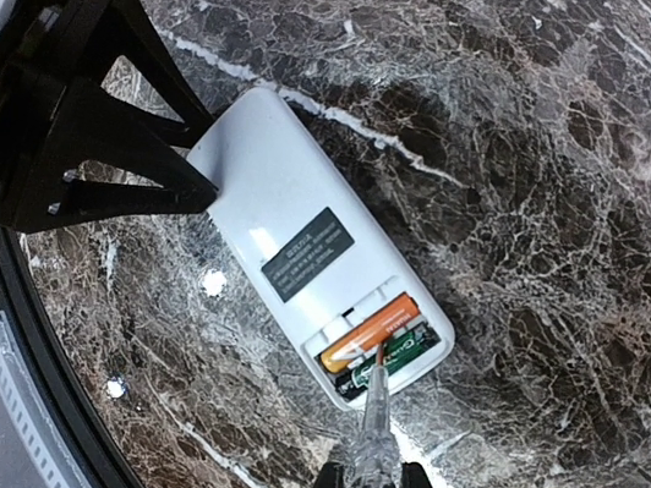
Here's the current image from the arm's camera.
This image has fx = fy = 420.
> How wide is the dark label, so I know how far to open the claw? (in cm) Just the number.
1.6
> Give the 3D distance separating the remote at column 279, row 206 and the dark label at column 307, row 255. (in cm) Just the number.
2.2
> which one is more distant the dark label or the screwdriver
dark label
